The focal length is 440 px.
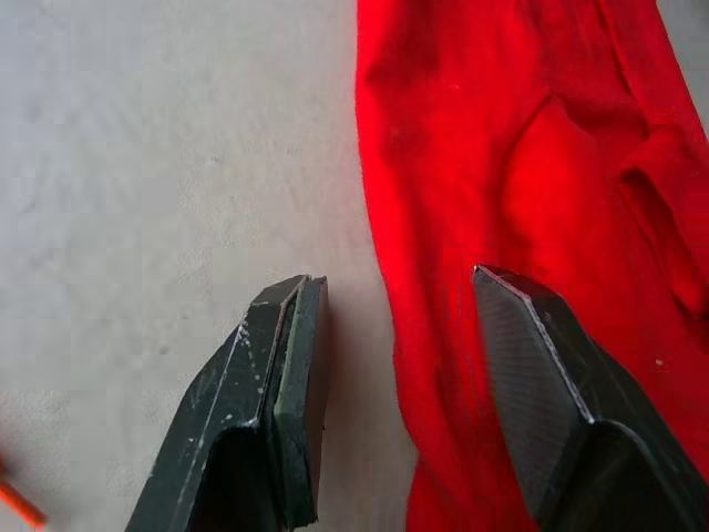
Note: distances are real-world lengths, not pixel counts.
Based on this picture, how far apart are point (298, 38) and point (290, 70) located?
0.013 meters

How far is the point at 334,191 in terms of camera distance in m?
0.123

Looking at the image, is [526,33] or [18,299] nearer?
[18,299]

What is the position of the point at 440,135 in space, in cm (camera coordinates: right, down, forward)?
(2.5, -3.8, 12.9)

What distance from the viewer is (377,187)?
118mm

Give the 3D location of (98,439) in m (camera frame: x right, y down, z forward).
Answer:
(-0.050, 0.034, 0.084)

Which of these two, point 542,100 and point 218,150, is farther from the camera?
point 542,100

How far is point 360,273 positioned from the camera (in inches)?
4.58

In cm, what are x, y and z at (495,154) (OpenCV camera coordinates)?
(4.3, -3.3, 13.3)

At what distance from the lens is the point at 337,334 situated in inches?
4.29

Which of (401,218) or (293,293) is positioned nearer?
(293,293)

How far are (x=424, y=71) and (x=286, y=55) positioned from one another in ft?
0.143

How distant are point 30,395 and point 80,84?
0.239 feet

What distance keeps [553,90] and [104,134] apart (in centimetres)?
14.2

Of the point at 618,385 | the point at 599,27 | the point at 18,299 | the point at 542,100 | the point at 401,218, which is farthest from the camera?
the point at 599,27

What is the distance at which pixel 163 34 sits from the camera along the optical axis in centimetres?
11.9

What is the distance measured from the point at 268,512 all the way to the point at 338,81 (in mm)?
118

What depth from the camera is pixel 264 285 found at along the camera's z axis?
0.352 ft

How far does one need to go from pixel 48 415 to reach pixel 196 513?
0.164 feet

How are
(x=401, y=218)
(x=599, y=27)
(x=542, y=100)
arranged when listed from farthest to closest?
1. (x=599, y=27)
2. (x=542, y=100)
3. (x=401, y=218)

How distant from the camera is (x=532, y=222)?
0.129 m

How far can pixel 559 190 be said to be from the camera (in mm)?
133

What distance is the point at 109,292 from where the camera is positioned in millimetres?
93
